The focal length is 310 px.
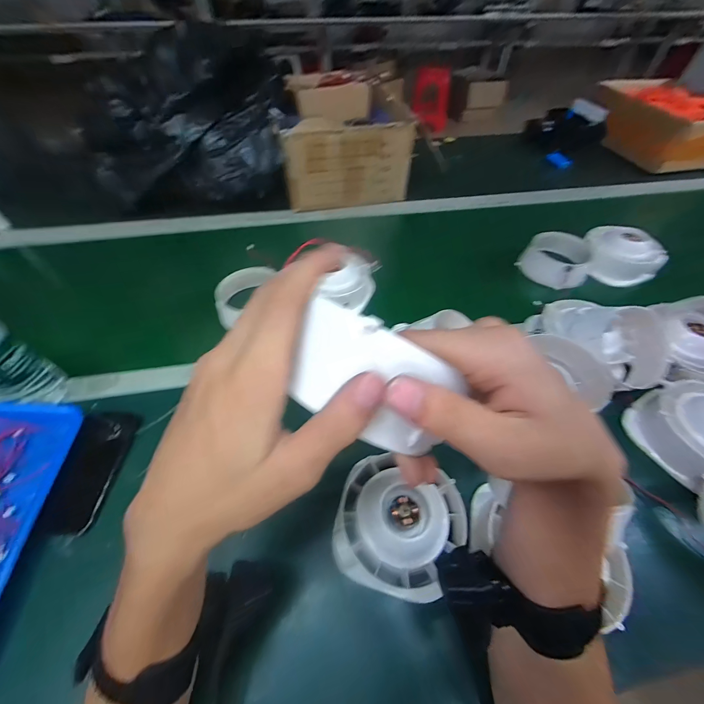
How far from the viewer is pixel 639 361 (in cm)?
46.9

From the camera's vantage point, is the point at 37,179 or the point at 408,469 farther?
the point at 37,179

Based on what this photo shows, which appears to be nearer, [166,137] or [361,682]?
[361,682]

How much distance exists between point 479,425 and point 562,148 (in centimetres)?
139.6

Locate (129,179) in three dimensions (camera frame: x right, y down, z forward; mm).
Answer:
(-484, -376, 671)

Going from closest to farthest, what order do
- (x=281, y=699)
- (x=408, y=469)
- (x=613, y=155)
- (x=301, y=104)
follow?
(x=408, y=469) < (x=281, y=699) < (x=301, y=104) < (x=613, y=155)

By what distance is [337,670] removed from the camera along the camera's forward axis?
1.073ft

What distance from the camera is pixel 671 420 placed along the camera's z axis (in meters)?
0.387

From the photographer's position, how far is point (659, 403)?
403 millimetres

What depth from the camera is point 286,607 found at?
34.8 centimetres

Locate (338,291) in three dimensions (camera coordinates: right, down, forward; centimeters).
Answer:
(-2.4, -10.7, 54.8)

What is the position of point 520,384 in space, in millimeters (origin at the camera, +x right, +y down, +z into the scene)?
(70, 14, 129)

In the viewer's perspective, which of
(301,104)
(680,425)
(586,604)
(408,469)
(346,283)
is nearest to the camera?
(408,469)

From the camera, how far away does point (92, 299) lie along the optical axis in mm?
885

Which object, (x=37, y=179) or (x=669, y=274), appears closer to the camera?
(x=37, y=179)

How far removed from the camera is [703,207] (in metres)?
0.818

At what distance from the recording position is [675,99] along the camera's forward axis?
0.924 metres

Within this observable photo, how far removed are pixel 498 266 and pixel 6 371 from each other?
1028 mm

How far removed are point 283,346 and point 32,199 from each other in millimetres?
1114

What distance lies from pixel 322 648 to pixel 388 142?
2.856 feet

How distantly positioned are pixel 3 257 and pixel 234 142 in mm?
606

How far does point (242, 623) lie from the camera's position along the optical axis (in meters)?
0.318

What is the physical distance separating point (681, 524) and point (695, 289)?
0.922 meters
